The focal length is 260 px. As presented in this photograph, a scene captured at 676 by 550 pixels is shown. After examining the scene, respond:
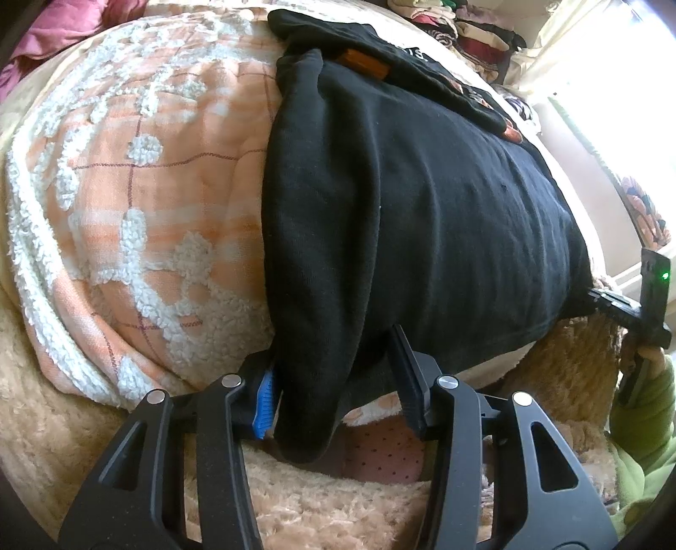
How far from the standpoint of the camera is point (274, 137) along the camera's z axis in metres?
0.093

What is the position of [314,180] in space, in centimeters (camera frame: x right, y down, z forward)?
(-0.9, -3.5, 9.6)

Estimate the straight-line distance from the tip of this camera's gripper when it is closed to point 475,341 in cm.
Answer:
9.3

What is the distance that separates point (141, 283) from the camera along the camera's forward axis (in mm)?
83

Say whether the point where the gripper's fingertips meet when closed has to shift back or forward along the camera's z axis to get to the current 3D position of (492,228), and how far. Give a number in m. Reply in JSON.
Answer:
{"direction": "forward", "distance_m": 0.023}

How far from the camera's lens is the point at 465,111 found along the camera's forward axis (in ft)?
0.695

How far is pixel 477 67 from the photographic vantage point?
3.976ft

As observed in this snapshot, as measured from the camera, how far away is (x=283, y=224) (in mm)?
87

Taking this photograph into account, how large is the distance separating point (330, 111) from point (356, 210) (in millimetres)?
63

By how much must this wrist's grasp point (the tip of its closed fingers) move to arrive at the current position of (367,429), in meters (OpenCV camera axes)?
(0.039, 0.170, 0.159)

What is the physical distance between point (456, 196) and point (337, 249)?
0.092m

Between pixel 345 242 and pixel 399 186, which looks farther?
pixel 399 186

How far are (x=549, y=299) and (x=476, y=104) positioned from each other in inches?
9.30

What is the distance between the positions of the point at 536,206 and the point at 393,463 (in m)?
0.339

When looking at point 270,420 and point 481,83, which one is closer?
point 270,420

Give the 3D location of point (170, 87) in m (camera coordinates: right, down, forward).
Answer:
(-0.098, -0.107, 0.101)

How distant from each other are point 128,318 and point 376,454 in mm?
310

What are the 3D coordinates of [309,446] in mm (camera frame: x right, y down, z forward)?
(-11, 71, 87)

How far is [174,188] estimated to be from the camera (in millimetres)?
94

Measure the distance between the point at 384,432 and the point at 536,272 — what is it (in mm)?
262

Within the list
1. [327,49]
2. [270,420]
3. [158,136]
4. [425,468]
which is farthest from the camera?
[425,468]

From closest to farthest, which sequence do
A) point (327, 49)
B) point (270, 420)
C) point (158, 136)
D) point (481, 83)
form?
point (270, 420) → point (158, 136) → point (327, 49) → point (481, 83)

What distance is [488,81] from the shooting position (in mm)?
1285

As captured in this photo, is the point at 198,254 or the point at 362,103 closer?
the point at 198,254

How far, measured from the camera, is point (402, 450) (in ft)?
0.891

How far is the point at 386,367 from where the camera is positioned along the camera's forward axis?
0.119 m

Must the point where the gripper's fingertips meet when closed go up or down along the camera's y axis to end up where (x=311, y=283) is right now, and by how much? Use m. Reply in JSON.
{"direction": "up", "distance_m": 0.030}
